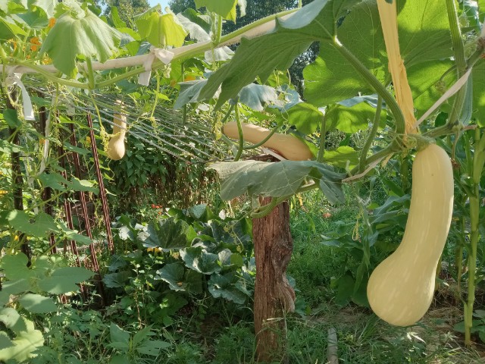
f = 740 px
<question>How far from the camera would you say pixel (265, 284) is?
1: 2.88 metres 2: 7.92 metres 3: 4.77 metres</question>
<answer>1</answer>
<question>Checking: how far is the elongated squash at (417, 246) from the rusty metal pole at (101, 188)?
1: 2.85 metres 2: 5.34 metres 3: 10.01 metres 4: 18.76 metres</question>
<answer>1</answer>
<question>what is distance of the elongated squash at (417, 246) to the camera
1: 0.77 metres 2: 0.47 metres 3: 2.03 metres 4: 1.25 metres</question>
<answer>4</answer>
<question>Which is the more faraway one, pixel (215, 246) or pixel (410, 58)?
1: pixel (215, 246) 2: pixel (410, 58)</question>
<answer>1</answer>
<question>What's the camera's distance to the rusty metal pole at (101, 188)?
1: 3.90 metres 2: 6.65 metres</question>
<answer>1</answer>
